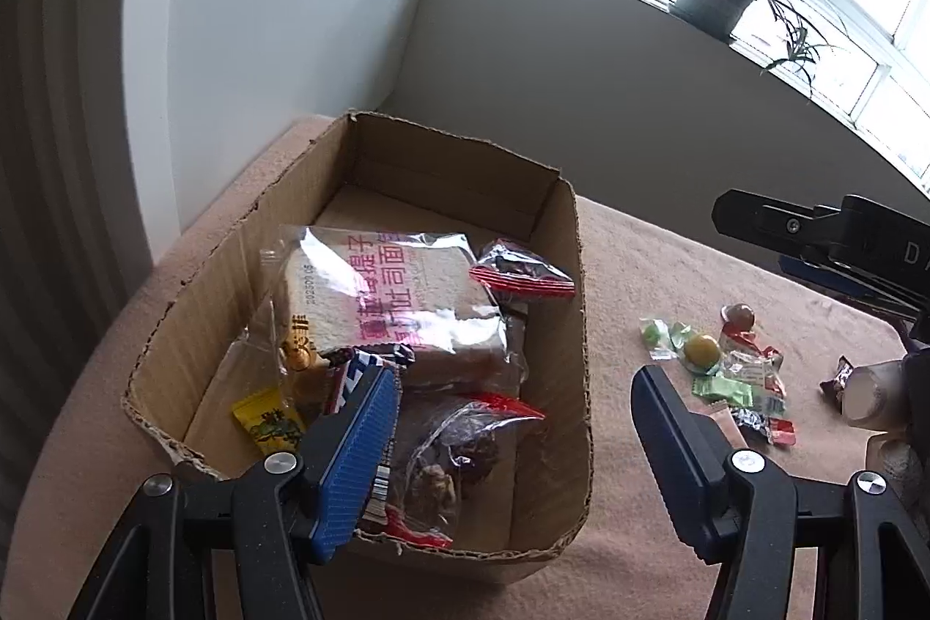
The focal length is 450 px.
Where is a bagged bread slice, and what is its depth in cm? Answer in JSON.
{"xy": [390, 296], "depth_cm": 21.0}
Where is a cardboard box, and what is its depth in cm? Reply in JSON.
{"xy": [552, 379], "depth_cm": 21.3}
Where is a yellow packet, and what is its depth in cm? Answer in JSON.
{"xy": [266, 421], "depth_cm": 16.5}
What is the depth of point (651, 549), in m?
0.19
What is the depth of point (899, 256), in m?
0.10
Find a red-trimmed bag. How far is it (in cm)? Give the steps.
Position in the image: (519, 274)
Edge pixels: (480, 255), (562, 298)
Apparent span = √((562 − 480)² + (298 − 255)²) = 93 px
Real span ≈ 4.9 cm
Distance from the camera = focal length × real span / apparent span = 450 × 4.9 / 93 = 23.7 cm
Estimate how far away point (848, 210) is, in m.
0.10
